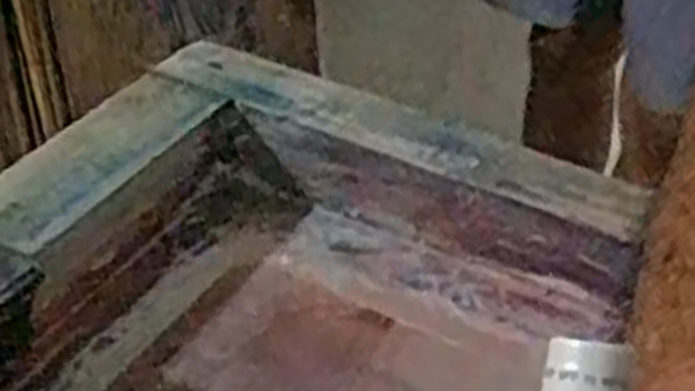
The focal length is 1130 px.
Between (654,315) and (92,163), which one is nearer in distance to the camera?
(654,315)

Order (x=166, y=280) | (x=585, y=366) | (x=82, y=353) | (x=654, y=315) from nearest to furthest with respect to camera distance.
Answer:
1. (x=585, y=366)
2. (x=654, y=315)
3. (x=82, y=353)
4. (x=166, y=280)

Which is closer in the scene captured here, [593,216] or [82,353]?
[82,353]

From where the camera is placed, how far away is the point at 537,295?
0.398 meters

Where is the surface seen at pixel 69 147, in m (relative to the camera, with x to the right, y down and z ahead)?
(-0.094, -0.016, 0.377)

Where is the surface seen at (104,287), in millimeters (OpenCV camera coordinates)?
(-80, 30, 366)

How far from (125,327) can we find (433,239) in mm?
117

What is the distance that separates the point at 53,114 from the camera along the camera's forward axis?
1429mm

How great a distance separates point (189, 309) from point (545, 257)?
12.3 cm

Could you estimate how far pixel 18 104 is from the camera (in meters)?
1.326

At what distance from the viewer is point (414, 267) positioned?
0.402 m

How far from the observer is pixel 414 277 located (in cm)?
39.7

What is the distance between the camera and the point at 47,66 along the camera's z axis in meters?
1.350

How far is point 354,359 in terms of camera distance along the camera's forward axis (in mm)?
358

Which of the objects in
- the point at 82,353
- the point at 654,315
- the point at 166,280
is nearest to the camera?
the point at 654,315

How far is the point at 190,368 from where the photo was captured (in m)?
0.343

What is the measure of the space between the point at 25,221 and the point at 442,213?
5.70 inches

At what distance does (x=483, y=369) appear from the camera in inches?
14.29

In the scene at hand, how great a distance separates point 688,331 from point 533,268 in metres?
0.116

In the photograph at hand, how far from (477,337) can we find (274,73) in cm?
13.0

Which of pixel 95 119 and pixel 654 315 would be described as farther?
pixel 95 119

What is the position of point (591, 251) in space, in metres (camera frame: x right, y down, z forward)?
(0.081, 0.019, 0.384)

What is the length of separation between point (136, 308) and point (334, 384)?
0.070m
